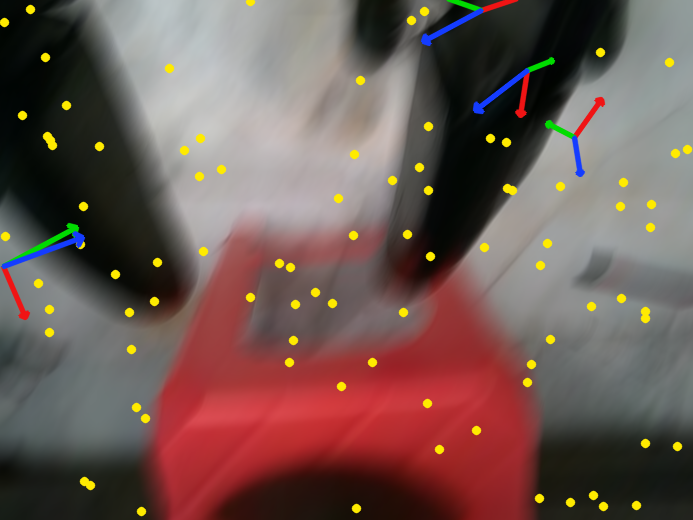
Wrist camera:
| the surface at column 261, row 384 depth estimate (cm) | 27.9 |
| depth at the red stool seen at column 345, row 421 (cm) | 27.4 |
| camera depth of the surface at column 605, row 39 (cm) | 62.1 |
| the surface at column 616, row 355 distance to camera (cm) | 79.1 |
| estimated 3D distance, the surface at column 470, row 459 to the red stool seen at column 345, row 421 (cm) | 9.2 |
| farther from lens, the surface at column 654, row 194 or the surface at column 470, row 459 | surface at column 654, row 194 |
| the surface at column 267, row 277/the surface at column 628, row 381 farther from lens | surface at column 628, row 381 |
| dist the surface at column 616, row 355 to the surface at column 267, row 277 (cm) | 63.8 |
